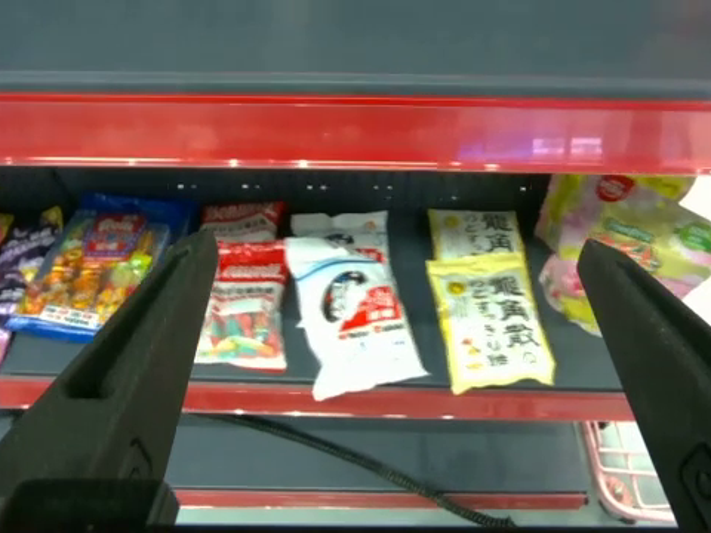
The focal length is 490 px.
How far away from the viewer does pixel (606,447) sit? Use centimeters. Answer in a sentence.
The camera sees pixel (606,447) at a depth of 80.9 cm.
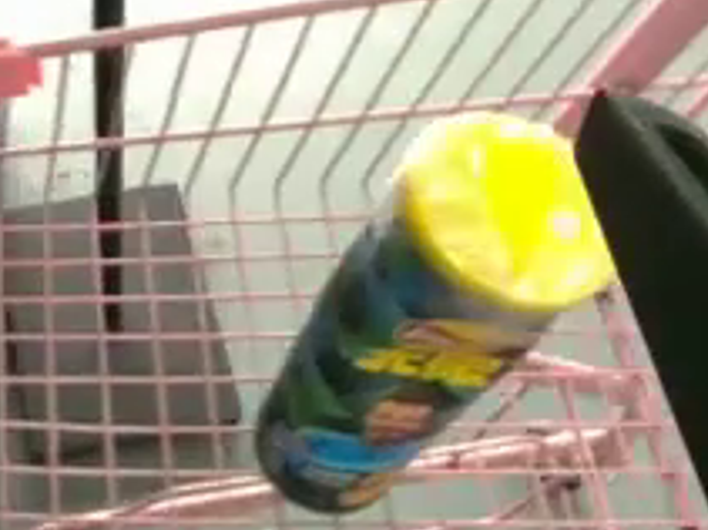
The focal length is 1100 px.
How far away from the viewer does pixel (498,206) sit? Use centimeters. Answer in a sentence.
The camera sees pixel (498,206) at a depth of 33.1 cm.
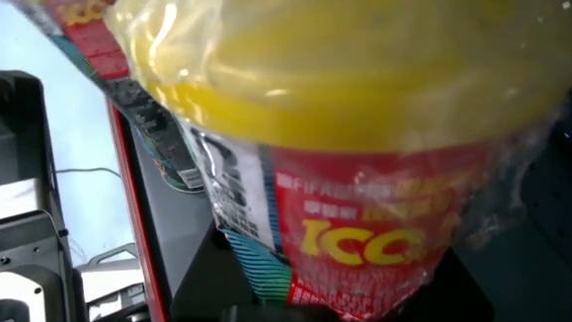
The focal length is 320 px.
How far away from the viewer does pixel (131,310) sit? Use centimeters. Answer in a sentence.
The camera sees pixel (131,310) at a depth of 92.1 cm.
